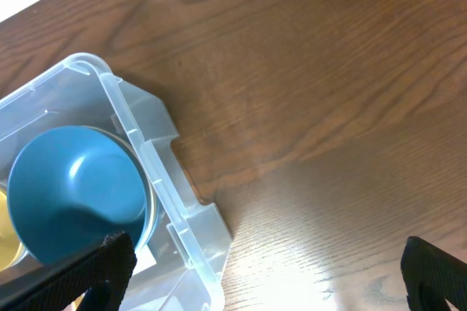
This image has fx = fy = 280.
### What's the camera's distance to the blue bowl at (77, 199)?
around 36.3 cm

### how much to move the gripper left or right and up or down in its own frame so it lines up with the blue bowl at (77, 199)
left by 24.5 cm, down by 13.3 cm

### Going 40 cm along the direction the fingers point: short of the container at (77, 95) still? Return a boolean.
false

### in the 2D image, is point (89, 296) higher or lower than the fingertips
lower

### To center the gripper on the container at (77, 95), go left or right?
left

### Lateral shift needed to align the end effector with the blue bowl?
left by 24.5 cm

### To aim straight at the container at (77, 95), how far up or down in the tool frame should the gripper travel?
up by 0.4 cm

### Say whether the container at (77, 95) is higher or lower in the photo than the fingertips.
higher

